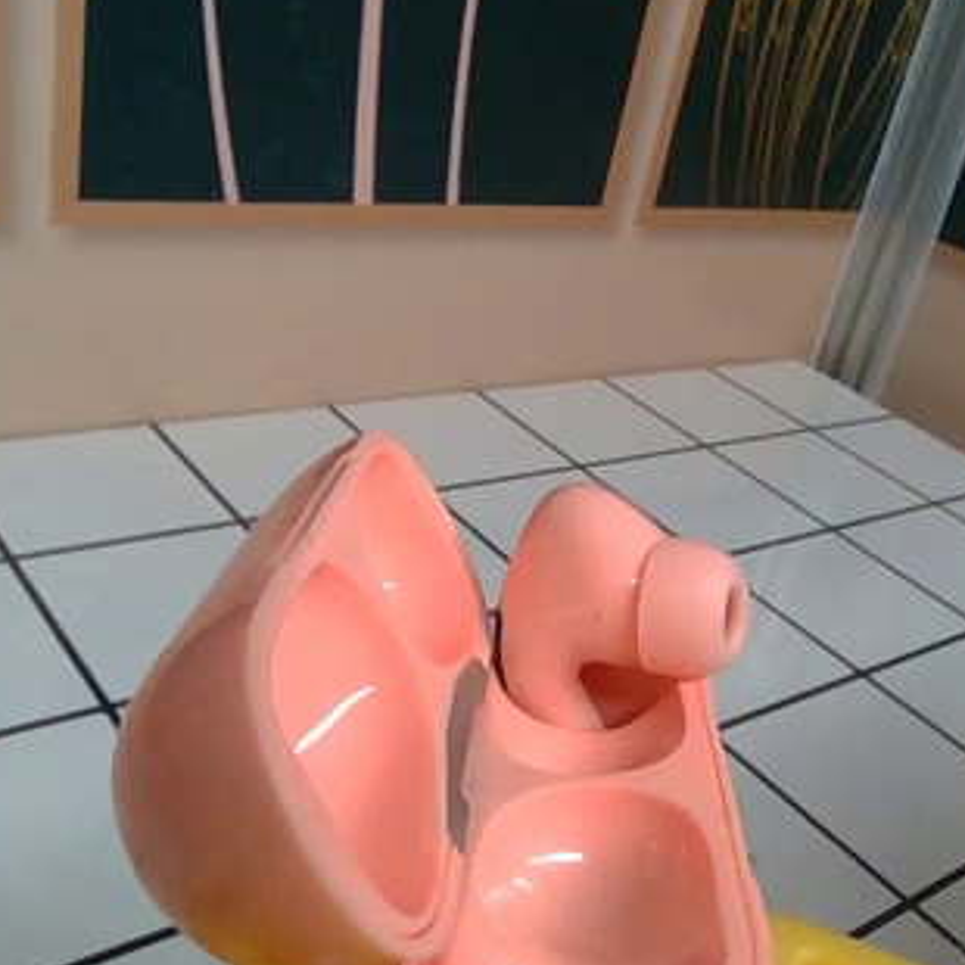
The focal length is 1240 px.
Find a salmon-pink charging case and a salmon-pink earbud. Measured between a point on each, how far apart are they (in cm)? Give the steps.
Salmon-pink charging case: at (580, 947), depth ~ 7.6 cm
Salmon-pink earbud: at (602, 593), depth ~ 10.2 cm
Gap across the image ~ 2.1 cm
Depth gap = 10.2 - 7.6 = 2.6 cm
Straight-line distance = sqrt(gap across the image**2 + depth gap**2) = sqrt(2.1**2 + 2.6**2) = 3.3 cm
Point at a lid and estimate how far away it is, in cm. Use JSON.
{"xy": [284, 733], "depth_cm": 6.5}
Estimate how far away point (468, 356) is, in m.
0.717
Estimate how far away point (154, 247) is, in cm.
56.3
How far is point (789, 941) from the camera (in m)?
0.081
